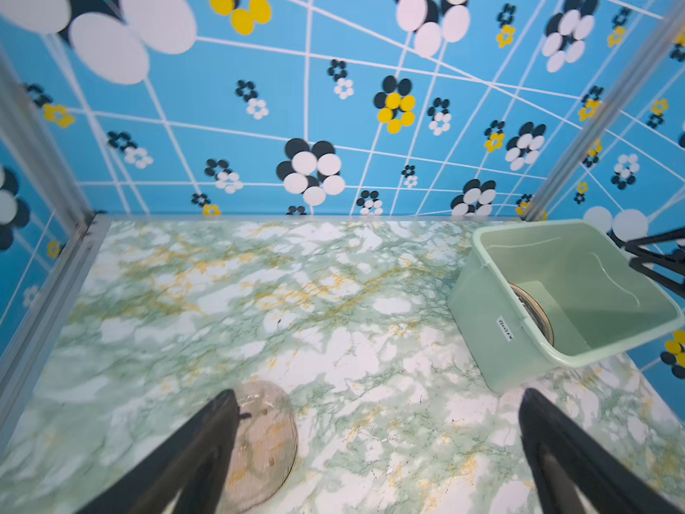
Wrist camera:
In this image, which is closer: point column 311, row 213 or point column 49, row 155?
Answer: point column 49, row 155
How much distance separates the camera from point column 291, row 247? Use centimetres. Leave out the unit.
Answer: 67.5
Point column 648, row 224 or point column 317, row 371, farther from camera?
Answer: point column 648, row 224
